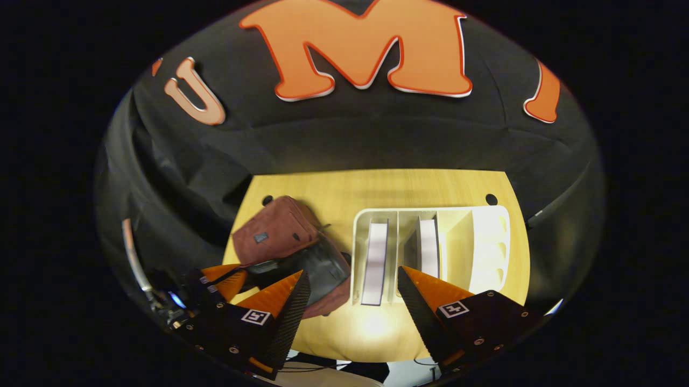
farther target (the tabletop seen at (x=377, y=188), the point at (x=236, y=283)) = The tabletop seen at (x=377, y=188).
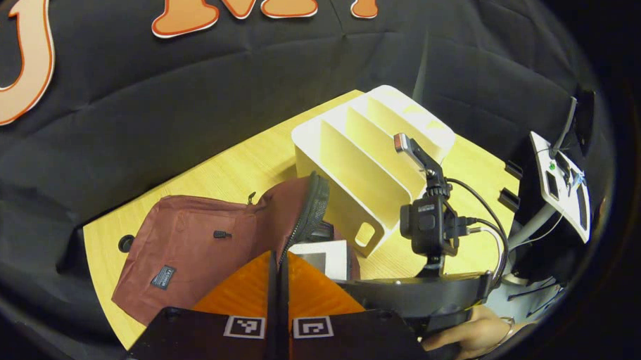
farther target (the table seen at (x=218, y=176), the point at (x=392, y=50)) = The point at (x=392, y=50).
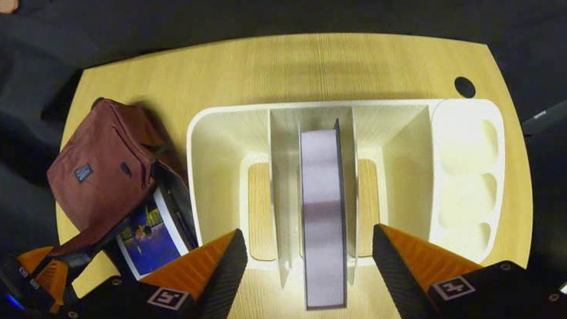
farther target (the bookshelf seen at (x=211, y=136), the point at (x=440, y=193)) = The bookshelf seen at (x=211, y=136).
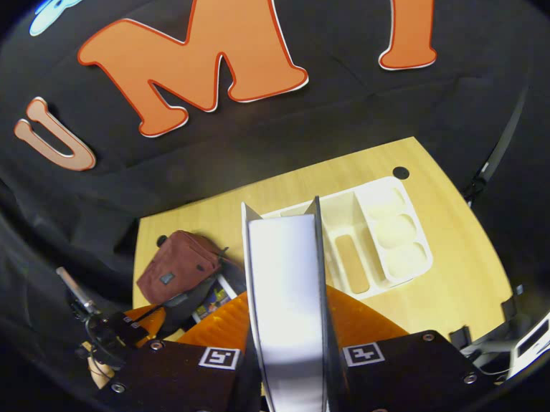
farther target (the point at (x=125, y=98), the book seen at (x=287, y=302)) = The point at (x=125, y=98).
